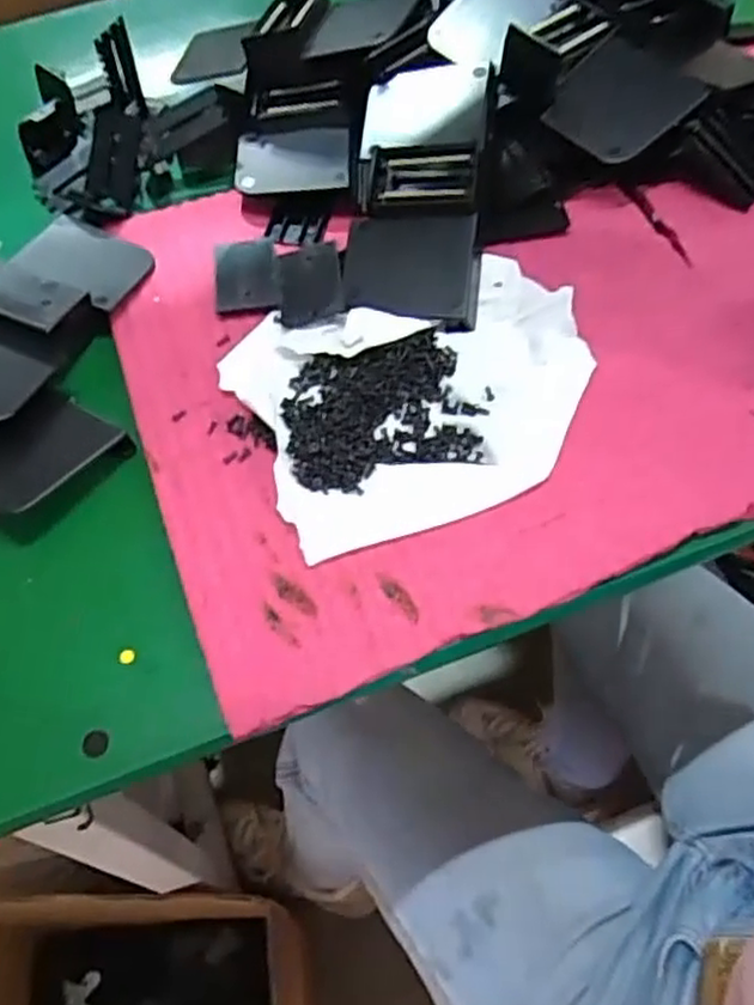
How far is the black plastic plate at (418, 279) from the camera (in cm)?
44.9
